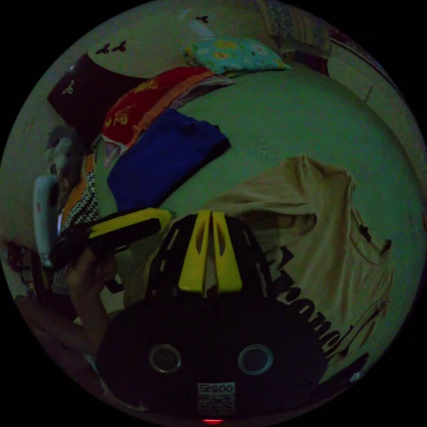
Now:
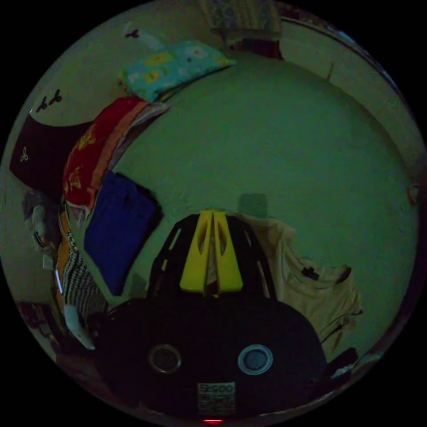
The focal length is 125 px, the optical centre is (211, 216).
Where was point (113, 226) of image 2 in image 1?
[163, 150]
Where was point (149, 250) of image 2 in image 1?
[203, 177]
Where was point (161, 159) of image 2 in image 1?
[229, 111]
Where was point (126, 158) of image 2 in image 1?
[186, 109]
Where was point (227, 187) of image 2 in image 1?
[297, 140]
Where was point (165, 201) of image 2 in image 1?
[233, 138]
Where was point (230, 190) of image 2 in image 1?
[300, 142]
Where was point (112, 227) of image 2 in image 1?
[161, 152]
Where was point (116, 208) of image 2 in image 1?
[173, 135]
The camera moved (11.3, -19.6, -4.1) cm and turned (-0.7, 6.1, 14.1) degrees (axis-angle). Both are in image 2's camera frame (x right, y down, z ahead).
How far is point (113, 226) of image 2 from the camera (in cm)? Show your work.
In image 1: (163, 150)
Lens distortion: too large to triangulate
Depth by eye ~ 36.2 cm
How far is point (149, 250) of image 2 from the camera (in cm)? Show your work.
In image 1: (203, 177)
Lens distortion: too large to triangulate
Depth by eye ~ 34.9 cm
